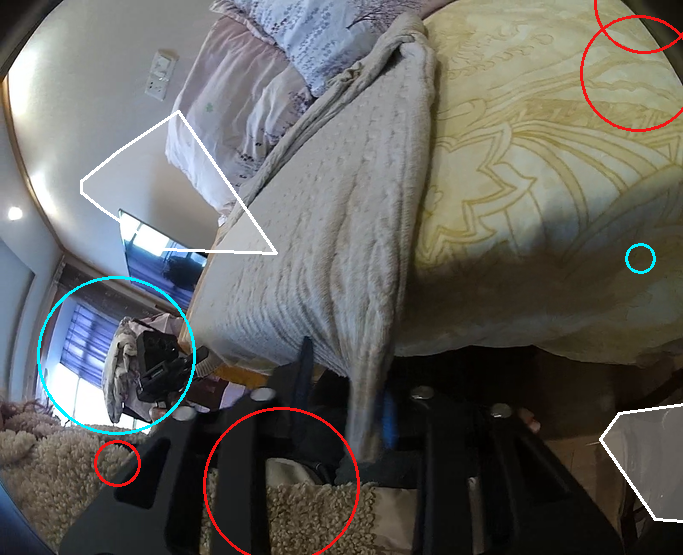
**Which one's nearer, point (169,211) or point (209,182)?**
point (209,182)

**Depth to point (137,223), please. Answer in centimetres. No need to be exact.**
91 centimeters

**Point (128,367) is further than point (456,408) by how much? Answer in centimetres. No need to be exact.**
52 centimeters

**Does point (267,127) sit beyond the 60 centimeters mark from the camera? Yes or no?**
no

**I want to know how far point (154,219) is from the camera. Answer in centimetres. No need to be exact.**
96 centimeters

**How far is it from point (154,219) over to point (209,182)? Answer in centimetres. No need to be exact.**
59 centimeters

